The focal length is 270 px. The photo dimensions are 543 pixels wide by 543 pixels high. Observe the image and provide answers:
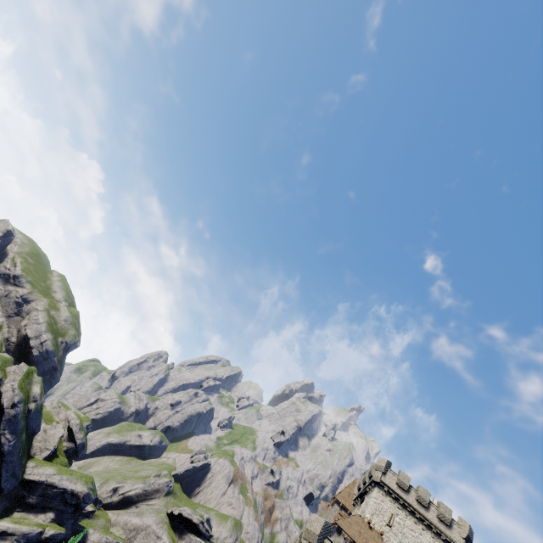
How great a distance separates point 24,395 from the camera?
4050 centimetres

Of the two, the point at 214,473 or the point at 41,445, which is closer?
the point at 41,445

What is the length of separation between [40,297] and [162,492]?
5495 centimetres

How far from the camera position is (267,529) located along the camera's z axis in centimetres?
7962

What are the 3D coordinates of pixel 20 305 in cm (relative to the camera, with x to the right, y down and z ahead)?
(-5708, 763, 6181)

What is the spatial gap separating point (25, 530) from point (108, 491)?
22252 millimetres

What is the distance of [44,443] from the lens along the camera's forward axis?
4484 centimetres

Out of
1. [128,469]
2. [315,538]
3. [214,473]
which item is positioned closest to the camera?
[315,538]

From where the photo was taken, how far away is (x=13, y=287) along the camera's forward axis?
62.3 metres

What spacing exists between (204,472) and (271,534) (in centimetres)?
2709

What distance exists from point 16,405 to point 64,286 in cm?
4585

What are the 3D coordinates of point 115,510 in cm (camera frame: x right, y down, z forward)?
(-3261, 5003, 5688)

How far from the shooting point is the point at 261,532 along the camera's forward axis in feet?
250

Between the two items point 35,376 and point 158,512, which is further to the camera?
point 158,512

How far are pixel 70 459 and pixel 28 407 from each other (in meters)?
17.2

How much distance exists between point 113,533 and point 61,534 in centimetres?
1342

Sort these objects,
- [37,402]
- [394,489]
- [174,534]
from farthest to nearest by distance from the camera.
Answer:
[174,534] > [37,402] > [394,489]

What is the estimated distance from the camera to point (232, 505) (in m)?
73.1

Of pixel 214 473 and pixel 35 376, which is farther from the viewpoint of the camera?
pixel 214 473

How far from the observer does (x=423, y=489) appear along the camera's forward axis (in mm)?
34812

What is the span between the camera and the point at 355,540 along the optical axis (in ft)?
95.1

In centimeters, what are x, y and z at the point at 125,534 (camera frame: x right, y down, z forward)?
(-2697, 4855, 5003)

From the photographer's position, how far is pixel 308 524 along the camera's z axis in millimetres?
22156
